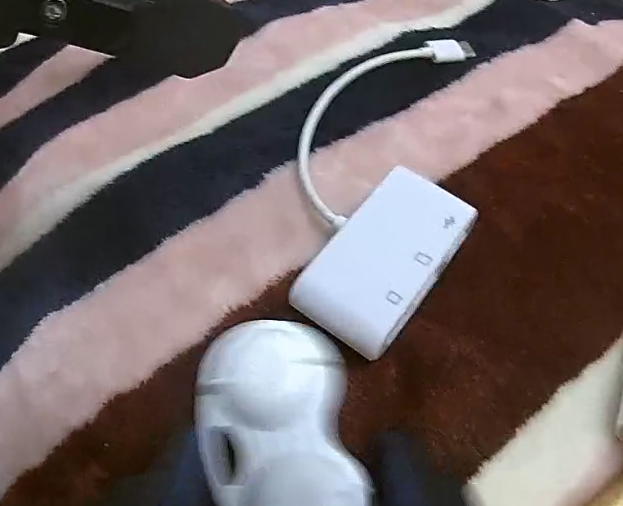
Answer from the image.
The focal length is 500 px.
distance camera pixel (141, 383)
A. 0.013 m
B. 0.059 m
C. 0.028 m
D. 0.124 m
D. 0.124 m
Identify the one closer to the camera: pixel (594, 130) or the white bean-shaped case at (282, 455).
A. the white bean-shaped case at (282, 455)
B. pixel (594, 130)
A. the white bean-shaped case at (282, 455)
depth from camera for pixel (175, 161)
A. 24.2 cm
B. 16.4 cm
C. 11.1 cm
B. 16.4 cm
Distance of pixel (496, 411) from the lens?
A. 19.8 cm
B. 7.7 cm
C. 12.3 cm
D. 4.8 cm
C. 12.3 cm
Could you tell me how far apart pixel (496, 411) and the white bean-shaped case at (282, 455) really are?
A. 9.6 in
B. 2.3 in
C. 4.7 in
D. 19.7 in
B. 2.3 in
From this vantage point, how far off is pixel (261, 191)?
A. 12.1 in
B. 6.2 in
B. 6.2 in
